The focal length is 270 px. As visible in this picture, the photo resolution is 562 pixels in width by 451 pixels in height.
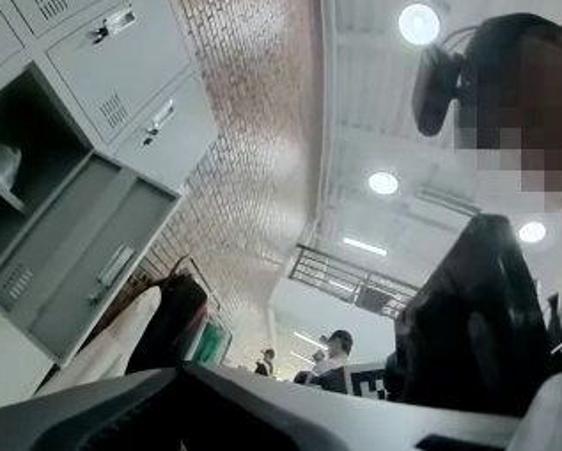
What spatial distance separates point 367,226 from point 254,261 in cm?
362.0

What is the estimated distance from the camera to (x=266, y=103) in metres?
2.371

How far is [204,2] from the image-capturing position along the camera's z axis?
125.7cm

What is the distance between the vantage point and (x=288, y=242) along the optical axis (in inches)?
183.33

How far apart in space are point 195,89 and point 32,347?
0.947 metres

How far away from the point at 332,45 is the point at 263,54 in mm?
2061

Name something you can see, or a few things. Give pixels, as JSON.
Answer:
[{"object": "person", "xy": [334, 356]}]

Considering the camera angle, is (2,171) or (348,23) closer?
(2,171)

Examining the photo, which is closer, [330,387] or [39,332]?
[330,387]

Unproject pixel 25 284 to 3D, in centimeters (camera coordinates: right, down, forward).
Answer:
(-49.3, 12.1, 35.9)

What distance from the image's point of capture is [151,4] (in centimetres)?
54.3

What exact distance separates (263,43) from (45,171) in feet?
6.826

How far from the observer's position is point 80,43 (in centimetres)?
40.2

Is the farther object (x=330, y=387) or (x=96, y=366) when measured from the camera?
(x=96, y=366)

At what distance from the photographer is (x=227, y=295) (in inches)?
112.58

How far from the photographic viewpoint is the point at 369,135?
15.416 feet

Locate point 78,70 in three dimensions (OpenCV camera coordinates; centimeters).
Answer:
(-40.2, -35.3, 41.9)

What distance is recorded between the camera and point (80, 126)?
0.467 meters
